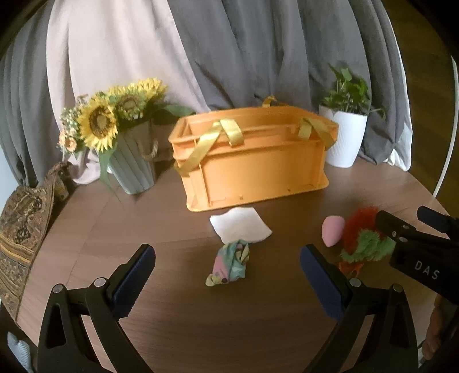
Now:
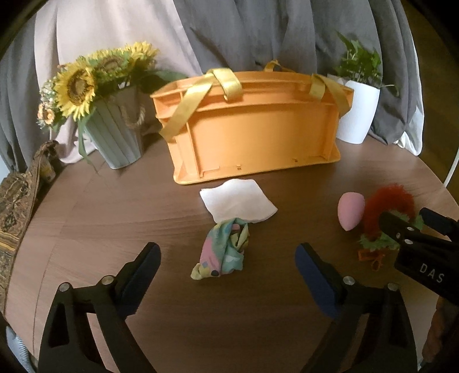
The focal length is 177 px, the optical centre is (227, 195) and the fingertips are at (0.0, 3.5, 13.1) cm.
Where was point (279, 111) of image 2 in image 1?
[273, 151]
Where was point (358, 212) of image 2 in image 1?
[338, 231]
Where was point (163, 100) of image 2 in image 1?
[180, 144]
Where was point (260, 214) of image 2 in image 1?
[258, 236]
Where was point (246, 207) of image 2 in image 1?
[247, 230]
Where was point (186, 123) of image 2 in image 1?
[199, 164]
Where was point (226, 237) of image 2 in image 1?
[232, 253]
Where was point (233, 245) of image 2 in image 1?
[238, 259]
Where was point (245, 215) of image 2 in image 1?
[246, 237]
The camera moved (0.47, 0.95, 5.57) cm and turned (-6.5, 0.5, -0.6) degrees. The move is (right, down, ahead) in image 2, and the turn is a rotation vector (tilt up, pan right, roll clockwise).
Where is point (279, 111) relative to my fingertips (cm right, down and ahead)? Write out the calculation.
In image 1: (273, 151)
Lens distortion: too large to triangulate
Estimated depth: about 20.3 cm
Right of the camera: about 6.7 cm
Down from the camera: about -10.7 cm
From the fingertips = (right, down, depth) - fingertips = (6.7, -10.7, 20.3) - (0.0, 3.5, 13.1) = (6.7, -14.2, 7.2) cm
Would the fingertips close on that exact spot? no
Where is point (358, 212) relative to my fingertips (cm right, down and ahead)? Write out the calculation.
In image 1: (338, 231)
Lens distortion: too large to triangulate
Estimated depth: about 16.1 cm
Right of the camera: about 15.0 cm
Down from the camera: about 2.0 cm
From the fingertips = (right, down, depth) - fingertips = (15.0, 2.0, 16.1) - (0.0, 3.5, 13.1) = (15.0, -1.5, 3.0) cm
Would the fingertips close on that exact spot? no
